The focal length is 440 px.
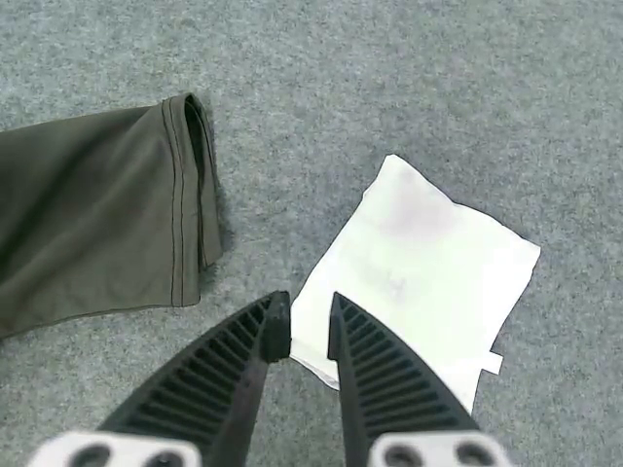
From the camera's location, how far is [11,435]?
11.24 inches

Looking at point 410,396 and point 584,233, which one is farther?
point 584,233

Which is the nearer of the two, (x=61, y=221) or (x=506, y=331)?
(x=61, y=221)

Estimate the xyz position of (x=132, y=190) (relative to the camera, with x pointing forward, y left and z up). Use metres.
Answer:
(0.314, 0.134, 0.031)

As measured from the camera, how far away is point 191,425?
0.083 m

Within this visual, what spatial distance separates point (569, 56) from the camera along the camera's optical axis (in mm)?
412

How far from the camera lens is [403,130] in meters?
0.372

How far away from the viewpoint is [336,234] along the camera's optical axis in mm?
346

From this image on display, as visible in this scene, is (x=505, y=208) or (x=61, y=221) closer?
(x=61, y=221)

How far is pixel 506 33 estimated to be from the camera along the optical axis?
406 mm

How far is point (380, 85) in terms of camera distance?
1.234ft

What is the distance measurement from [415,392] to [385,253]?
246 millimetres

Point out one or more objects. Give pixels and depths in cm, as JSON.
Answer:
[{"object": "folded white shirt", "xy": [420, 271], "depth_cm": 33.6}]

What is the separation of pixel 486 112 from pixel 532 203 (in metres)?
0.089

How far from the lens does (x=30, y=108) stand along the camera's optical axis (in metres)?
0.327

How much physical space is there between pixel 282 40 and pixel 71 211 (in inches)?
8.41

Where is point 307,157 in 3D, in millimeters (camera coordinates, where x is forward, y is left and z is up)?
(354, 11, 62)

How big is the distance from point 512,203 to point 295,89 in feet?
0.680
